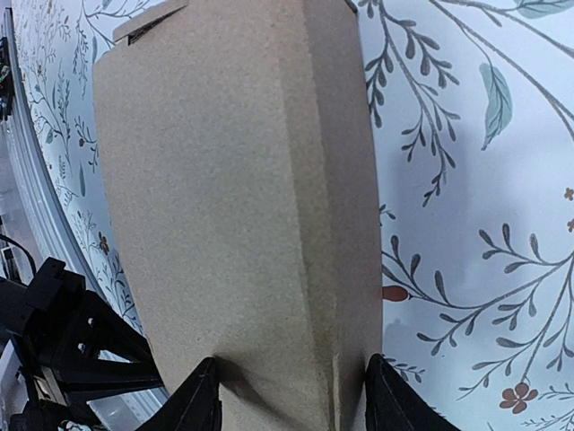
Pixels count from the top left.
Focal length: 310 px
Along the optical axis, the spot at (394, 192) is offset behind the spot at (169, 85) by 0.03 m.
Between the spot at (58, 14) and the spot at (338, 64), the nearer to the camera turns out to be the spot at (338, 64).
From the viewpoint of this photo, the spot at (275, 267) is 0.07 m away.
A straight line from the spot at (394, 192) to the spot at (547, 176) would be 0.06 m long.
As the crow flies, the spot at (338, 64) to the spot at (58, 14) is 0.33 m.
